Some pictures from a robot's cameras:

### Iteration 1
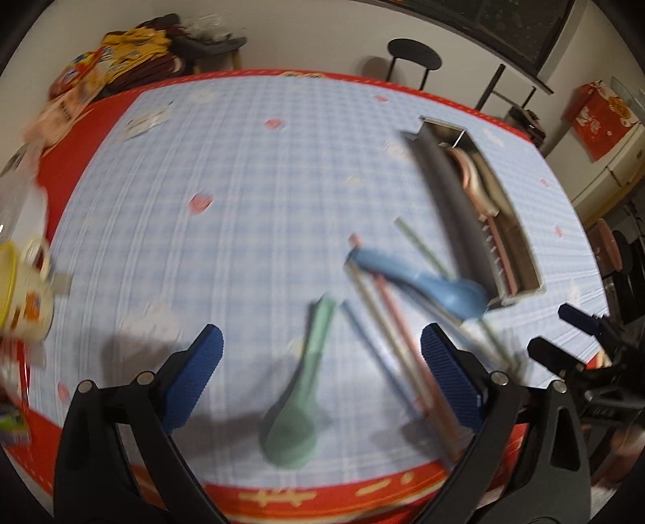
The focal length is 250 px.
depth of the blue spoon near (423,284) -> 21.4 cm

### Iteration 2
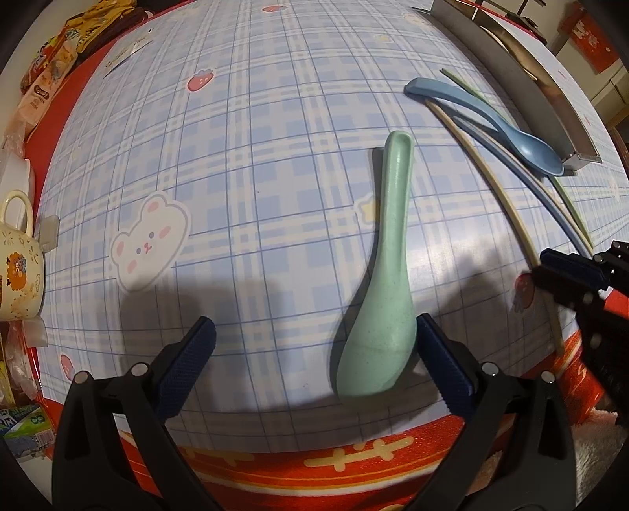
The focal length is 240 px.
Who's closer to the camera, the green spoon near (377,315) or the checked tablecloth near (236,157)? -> the green spoon
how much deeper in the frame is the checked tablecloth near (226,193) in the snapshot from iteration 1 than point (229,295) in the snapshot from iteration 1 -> 4.5 cm
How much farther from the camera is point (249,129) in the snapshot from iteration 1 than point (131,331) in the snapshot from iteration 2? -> 18.3 cm
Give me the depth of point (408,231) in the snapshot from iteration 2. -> 12.2 cm
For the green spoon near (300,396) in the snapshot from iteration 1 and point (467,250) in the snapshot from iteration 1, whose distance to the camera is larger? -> point (467,250) in the snapshot from iteration 1
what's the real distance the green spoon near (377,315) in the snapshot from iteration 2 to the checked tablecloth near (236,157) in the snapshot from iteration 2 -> 11.6 cm
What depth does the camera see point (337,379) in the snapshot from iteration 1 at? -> 18.3 cm
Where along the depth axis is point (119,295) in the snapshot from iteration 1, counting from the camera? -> 17.8 cm
